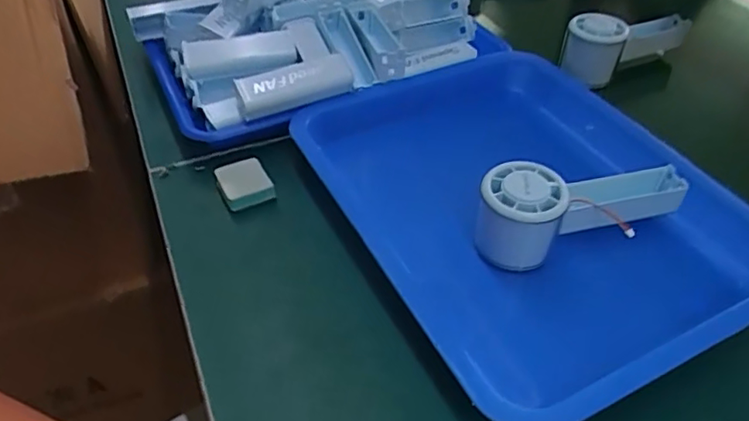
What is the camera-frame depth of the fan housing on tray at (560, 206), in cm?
42.7
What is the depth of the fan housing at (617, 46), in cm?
62.2
